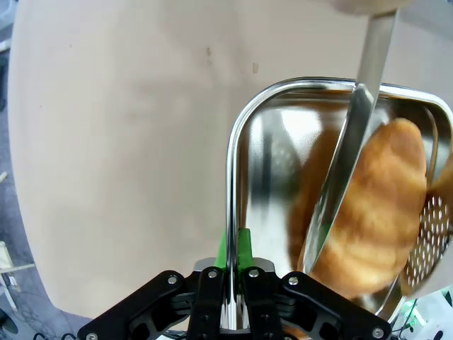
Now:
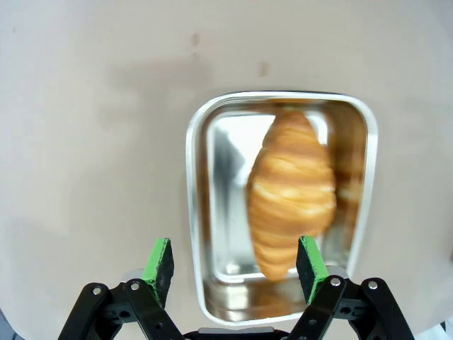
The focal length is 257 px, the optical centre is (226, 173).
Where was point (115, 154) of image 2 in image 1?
[157, 131]
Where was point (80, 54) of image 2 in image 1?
[128, 62]
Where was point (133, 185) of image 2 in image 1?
[170, 152]
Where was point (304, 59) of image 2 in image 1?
[284, 59]
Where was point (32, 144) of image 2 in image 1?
[90, 127]
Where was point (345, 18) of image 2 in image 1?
[313, 26]
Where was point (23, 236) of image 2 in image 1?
[76, 203]
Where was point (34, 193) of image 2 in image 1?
[90, 165]
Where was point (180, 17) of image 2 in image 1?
[198, 36]
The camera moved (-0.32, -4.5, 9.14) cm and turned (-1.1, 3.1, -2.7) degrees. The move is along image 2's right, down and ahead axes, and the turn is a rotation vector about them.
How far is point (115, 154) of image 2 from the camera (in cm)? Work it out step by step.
In image 1: (157, 131)
Lens distortion: too large to triangulate
Estimated depth ≈ 20.2 cm
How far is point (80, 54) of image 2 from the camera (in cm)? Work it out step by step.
In image 1: (128, 62)
Lens distortion: too large to triangulate
Estimated depth ≈ 17.5 cm
